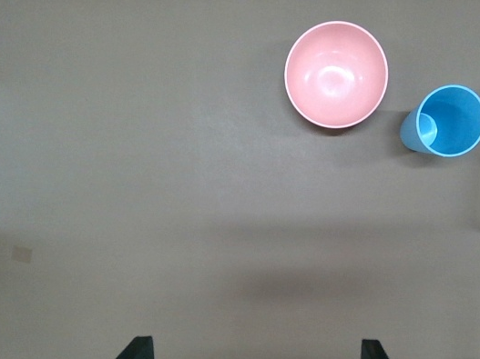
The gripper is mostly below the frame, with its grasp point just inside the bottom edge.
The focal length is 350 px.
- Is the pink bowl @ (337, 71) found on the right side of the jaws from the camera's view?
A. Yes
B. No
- A
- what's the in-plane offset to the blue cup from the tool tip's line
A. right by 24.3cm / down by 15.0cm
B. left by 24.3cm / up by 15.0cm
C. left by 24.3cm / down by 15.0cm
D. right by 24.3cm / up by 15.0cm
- D
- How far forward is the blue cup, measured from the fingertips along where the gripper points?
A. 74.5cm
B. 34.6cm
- B
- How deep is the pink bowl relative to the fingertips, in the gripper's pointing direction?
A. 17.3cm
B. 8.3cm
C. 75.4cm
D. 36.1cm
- D
